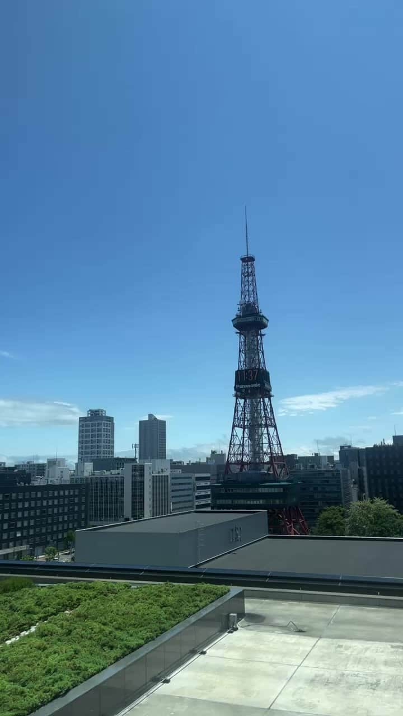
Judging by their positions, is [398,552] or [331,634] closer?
[331,634]

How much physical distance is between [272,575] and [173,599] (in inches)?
303

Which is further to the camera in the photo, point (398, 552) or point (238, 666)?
point (398, 552)

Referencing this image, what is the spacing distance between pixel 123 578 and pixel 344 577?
42.4 ft

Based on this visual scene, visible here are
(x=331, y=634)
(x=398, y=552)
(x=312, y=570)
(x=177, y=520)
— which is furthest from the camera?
(x=177, y=520)

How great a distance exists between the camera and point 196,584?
86.3 feet

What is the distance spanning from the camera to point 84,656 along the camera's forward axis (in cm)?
1572

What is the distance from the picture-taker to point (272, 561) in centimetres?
4197

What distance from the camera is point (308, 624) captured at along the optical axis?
2227cm

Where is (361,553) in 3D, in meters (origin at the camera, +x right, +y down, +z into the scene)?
(14.08, 17.18, 44.41)

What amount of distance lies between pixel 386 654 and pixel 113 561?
33766mm

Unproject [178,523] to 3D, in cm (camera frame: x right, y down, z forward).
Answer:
(-264, 1879, 5747)

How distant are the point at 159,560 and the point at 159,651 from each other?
30.2 m

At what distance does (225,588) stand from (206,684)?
8792 millimetres

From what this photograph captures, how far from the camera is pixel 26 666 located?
15.0 meters

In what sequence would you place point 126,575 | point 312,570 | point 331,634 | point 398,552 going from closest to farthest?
point 331,634, point 126,575, point 312,570, point 398,552

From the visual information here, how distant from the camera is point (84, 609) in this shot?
840 inches

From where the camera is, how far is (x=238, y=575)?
28828 millimetres

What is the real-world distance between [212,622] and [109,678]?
7651mm

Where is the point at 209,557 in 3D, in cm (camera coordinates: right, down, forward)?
(73, 1929, 4891)

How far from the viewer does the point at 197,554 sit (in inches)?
1855

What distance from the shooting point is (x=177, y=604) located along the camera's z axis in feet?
72.4

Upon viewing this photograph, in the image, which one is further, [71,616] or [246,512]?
[246,512]
